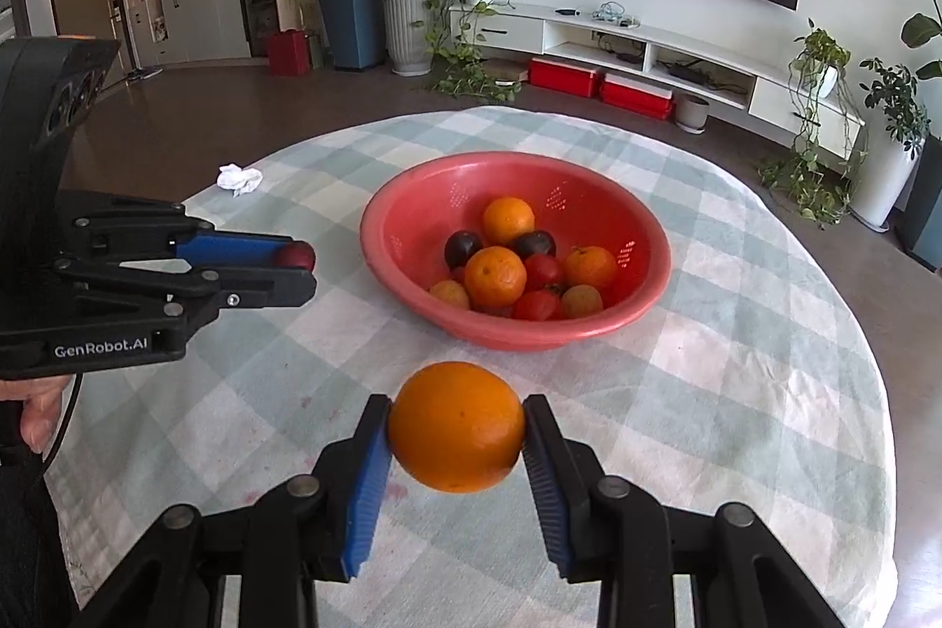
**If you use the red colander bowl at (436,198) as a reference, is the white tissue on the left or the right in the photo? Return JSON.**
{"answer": "left"}

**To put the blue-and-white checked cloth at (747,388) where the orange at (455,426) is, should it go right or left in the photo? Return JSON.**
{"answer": "left"}

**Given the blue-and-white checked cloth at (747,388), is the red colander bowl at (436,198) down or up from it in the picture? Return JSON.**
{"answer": "up"}

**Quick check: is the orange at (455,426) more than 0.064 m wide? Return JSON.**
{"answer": false}

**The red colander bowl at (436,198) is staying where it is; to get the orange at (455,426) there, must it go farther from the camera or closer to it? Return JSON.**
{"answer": "farther"}

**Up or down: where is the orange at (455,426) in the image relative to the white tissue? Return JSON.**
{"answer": "down"}

